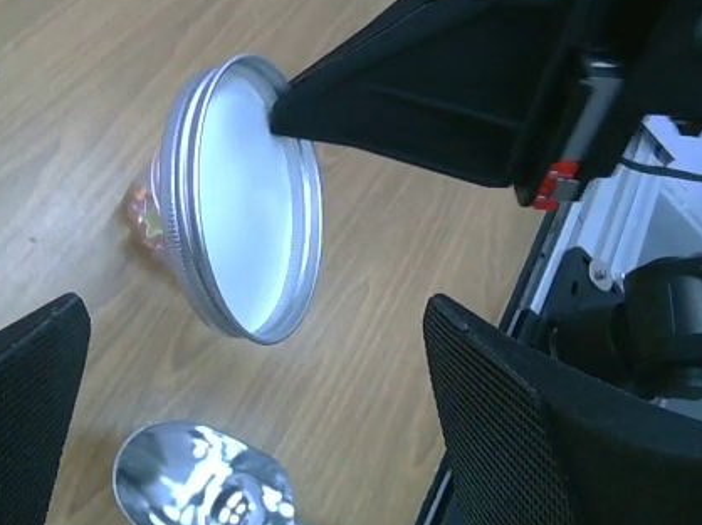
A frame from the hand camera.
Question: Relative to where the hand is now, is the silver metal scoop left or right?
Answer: left

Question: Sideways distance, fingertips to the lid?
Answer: left 0.6 centimeters

